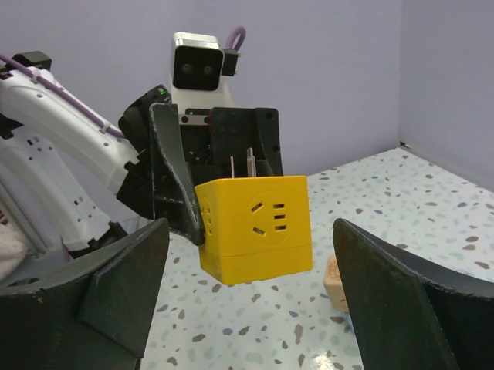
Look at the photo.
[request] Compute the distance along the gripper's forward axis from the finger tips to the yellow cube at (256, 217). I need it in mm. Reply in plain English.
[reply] Looks like 15 millimetres.
